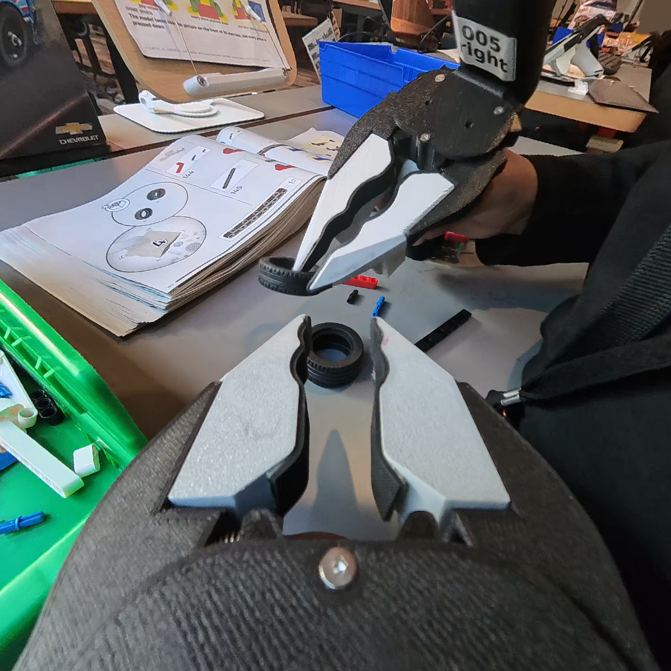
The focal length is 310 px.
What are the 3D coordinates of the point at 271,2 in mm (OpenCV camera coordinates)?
(-109, -576, 573)

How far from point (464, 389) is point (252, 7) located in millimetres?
730

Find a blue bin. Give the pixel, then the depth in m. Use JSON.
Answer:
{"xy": [372, 73], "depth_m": 0.615}

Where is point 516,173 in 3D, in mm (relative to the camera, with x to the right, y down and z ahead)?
(130, -116, 227)

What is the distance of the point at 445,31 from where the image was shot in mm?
1147

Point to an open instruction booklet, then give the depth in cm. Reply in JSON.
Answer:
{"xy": [151, 226], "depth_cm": 30.3}

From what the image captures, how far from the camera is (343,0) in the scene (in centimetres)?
297.3

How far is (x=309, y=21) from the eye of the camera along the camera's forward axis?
198.7 centimetres

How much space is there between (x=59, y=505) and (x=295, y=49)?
13.670 ft

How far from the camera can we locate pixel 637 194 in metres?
0.183

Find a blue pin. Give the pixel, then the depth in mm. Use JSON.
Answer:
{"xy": [378, 305], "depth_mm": 267}

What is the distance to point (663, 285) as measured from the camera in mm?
130

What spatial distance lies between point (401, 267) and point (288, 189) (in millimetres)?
138

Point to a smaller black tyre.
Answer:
(334,359)

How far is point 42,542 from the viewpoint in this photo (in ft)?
0.453

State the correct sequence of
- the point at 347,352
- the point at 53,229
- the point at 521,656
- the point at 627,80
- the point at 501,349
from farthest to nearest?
the point at 627,80 → the point at 53,229 → the point at 501,349 → the point at 347,352 → the point at 521,656

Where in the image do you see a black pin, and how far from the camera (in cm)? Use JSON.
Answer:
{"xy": [351, 297], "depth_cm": 27.2}

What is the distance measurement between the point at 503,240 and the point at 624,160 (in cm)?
10.0

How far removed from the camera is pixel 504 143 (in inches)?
7.35

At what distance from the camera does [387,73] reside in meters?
0.587

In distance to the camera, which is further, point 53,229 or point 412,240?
point 53,229

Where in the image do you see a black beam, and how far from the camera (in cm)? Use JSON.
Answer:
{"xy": [445, 327], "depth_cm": 25.2}

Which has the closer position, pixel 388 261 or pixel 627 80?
pixel 388 261
